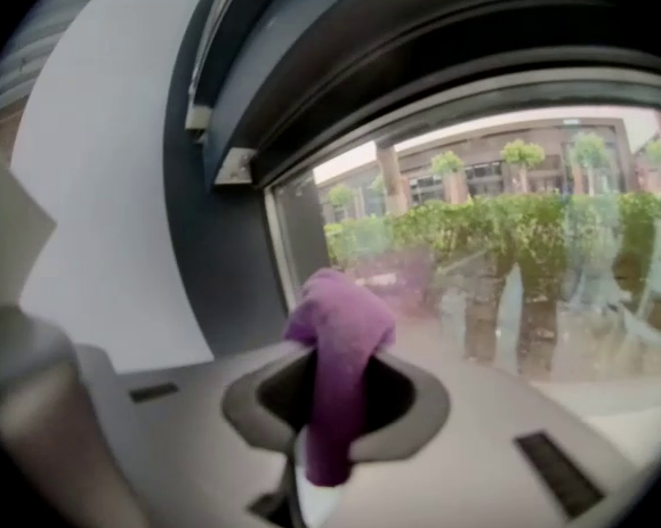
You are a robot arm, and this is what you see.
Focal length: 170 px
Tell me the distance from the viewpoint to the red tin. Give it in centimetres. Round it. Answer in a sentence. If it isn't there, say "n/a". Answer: n/a
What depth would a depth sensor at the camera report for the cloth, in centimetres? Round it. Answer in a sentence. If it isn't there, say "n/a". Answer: Looking through the camera, the cloth is about 8 cm away.
